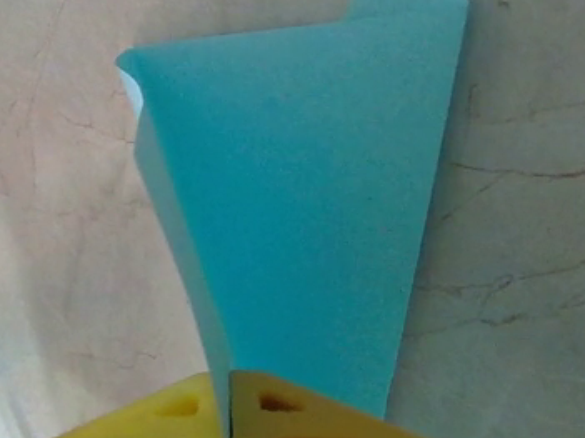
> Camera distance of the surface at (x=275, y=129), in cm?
10.6cm, roughly.
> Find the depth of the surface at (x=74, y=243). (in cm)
I'd say 20.5cm.
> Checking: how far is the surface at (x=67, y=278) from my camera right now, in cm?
22.2cm.
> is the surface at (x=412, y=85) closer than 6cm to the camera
no
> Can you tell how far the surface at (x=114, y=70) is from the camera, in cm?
That's 14.5cm.
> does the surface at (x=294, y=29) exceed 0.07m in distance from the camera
yes
